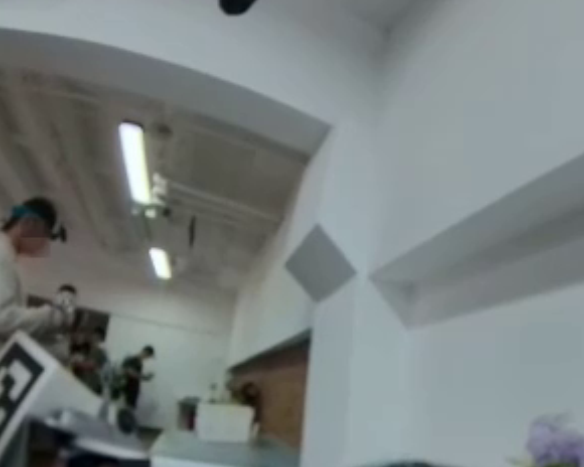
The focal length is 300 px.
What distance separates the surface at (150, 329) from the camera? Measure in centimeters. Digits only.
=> 573.4
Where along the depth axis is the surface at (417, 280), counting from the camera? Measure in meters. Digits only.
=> 0.890
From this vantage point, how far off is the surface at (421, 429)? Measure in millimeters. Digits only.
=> 643
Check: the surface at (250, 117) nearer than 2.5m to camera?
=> yes
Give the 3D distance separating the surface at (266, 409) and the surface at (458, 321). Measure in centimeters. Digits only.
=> 226.8
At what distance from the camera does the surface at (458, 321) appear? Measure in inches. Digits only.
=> 26.3
